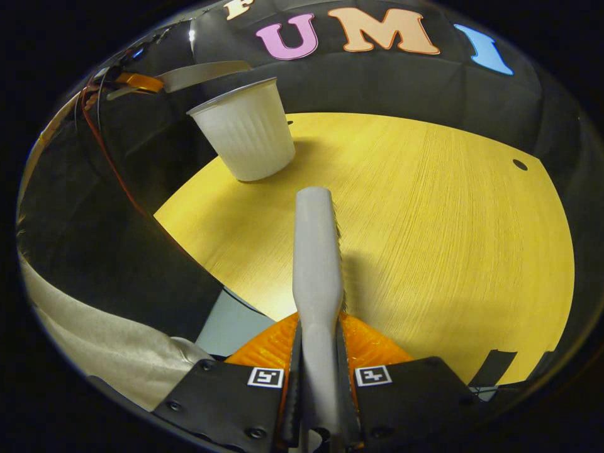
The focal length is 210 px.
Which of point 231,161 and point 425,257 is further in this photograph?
point 231,161

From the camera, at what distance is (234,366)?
64 mm

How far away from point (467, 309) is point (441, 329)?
39 millimetres

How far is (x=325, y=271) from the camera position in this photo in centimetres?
11.5

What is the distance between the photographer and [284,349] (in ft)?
0.28

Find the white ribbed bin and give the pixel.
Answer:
(245, 135)

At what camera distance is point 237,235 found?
0.30 metres

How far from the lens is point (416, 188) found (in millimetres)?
270

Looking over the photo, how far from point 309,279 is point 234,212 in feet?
0.87

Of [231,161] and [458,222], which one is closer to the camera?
[458,222]

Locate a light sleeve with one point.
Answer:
(104,346)

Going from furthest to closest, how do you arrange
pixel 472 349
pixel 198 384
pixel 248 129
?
pixel 248 129 > pixel 472 349 > pixel 198 384

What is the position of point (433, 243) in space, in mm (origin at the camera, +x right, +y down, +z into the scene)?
(156, 19, 210)

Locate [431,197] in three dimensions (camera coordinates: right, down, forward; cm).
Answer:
(18.2, -5.1, 25.3)

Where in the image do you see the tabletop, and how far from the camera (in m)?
(450,239), 0.206 m

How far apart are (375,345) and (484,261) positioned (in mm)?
202

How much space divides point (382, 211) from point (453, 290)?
0.475 feet

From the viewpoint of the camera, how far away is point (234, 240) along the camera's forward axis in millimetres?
299

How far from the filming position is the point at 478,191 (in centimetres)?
23.5

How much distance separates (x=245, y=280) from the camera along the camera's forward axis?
0.824ft

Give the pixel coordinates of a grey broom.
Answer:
(316, 251)
